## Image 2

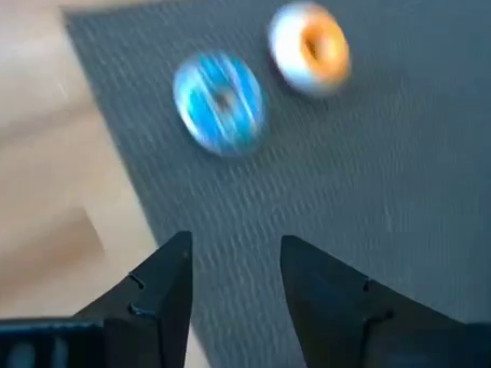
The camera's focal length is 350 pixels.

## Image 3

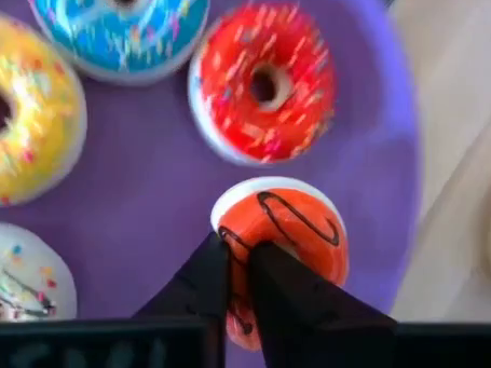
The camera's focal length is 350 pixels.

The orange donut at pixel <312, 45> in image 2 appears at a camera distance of 230 millimeters.
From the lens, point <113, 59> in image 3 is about 102 millimeters away.
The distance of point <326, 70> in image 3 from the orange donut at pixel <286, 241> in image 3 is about 62 millimeters.
